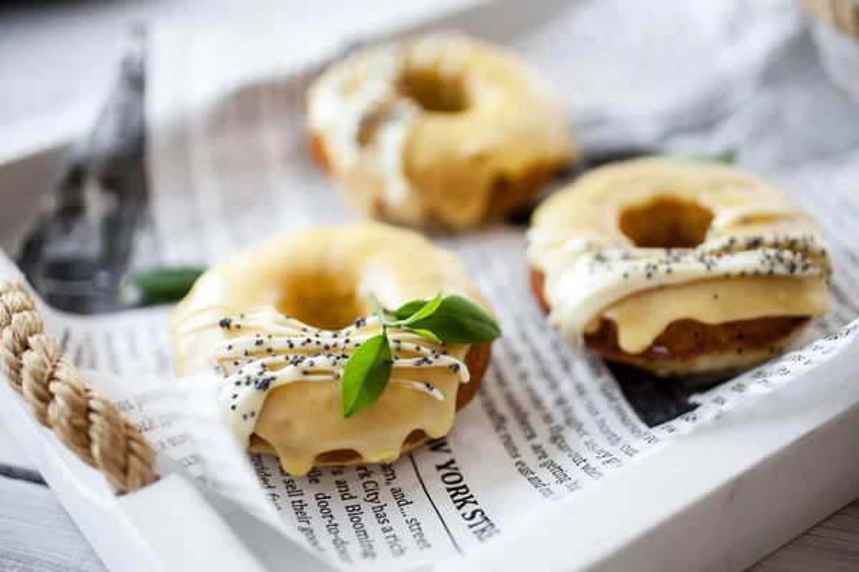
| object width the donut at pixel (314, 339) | 7.7 centimetres |
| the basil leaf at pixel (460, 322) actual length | 2.5 centimetres |
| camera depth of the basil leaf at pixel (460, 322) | 34.7 centimetres |
